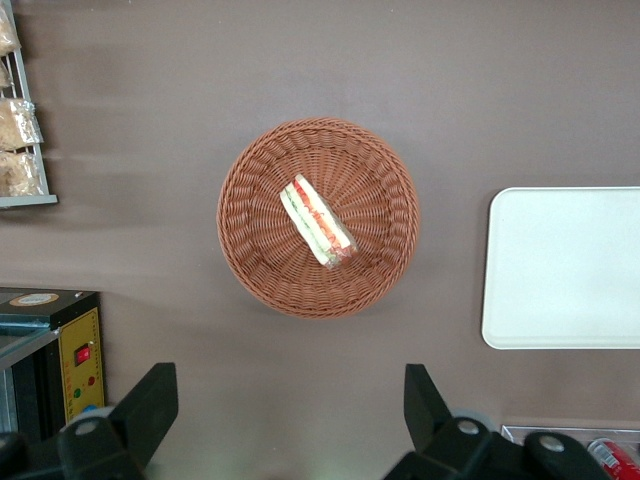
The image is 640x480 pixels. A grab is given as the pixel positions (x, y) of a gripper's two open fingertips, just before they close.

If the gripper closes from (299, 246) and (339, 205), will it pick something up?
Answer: Yes

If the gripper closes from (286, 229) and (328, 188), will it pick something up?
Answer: Yes

